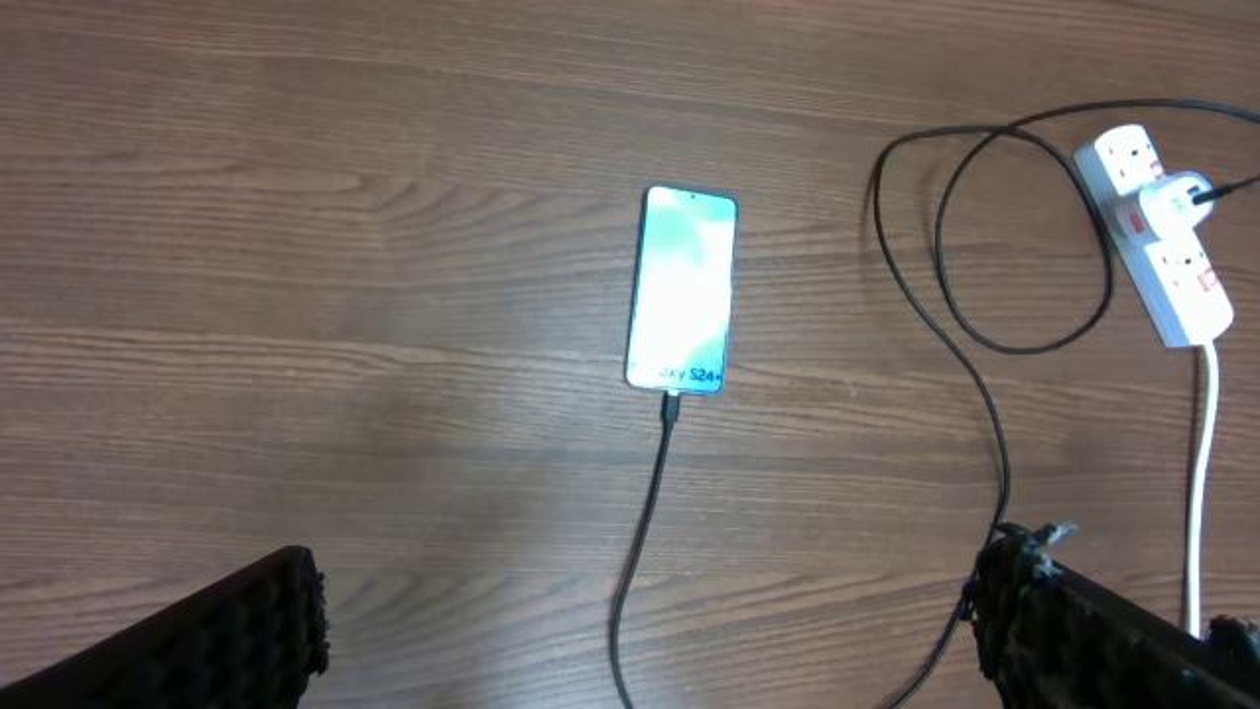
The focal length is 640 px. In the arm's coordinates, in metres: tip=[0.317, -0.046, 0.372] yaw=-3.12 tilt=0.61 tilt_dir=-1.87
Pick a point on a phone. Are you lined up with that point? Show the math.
Phone: pixel (680, 318)
Going straight down, the gripper lands at: (515, 462)
Error right in the image ≈ 0.119 m
Error up in the image ≈ 0.110 m
Image right, in the arm's axes = (cos(yaw), sin(yaw)) = (cos(-3.12), sin(-3.12)) = (-1.000, -0.022)
Image up, in the arm's axes = (-sin(yaw), cos(yaw)) = (0.022, -1.000)
Move = error right * image right + error up * image up = 0.119 * (-1.000, -0.022) + 0.110 * (0.022, -1.000) = (-0.117, -0.113) m
New position = tip + move = (0.317, -0.046) + (-0.117, -0.113) = (0.200, -0.159) m
Length of the move = sqrt((-0.117)^2 + (-0.113)^2) = 0.163 m
Lined up (within 0.02 m)? 0.163 >= 0.02, so no
